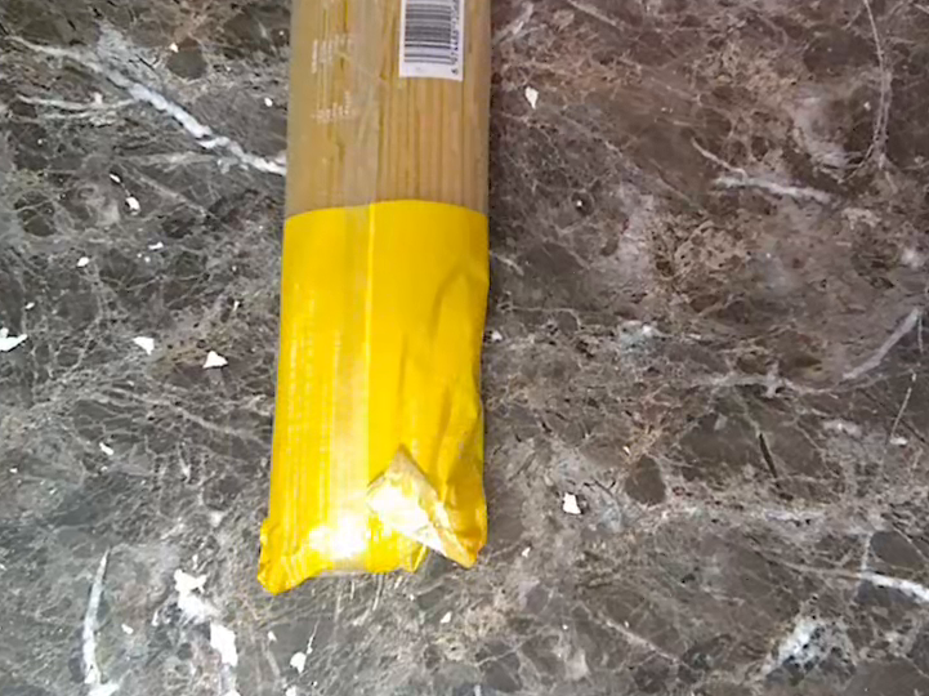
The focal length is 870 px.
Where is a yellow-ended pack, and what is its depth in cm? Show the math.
Pixel: (376, 480)
Edge pixels: (287, 221), (486, 225)
Size in pixels = sqrt((486 - 287)^2 + (225 - 221)^2) = 199 px
Real size: about 7.5 cm
Distance = focal length * real size / size in pixels = 870 * 7.5 / 199 = 32.8 cm
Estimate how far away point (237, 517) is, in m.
0.33
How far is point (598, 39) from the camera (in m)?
0.37
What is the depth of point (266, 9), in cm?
37.0
